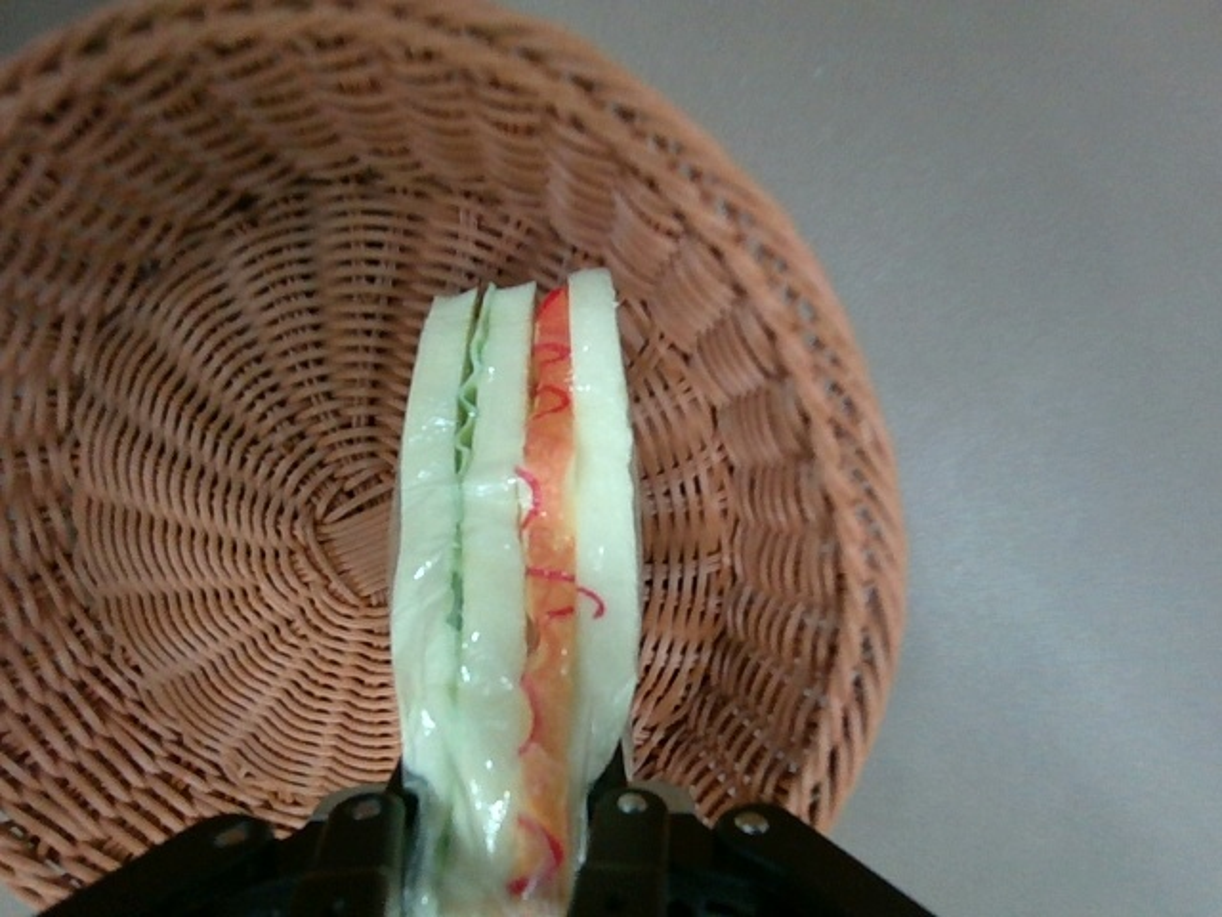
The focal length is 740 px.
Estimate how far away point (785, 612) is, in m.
0.207
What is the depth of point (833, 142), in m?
0.213
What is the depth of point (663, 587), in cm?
22.9
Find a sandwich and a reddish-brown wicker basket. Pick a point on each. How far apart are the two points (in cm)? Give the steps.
Sandwich: at (514, 574), depth ~ 13.6 cm
Reddish-brown wicker basket: at (231, 381), depth ~ 22.7 cm
Gap across the image ~ 11.0 cm
Depth gap = 22.7 - 13.6 = 9.1 cm
Total distance = sqrt(gap across the image**2 + depth gap**2) = sqrt(11.0**2 + 9.1**2) = 14.3 cm
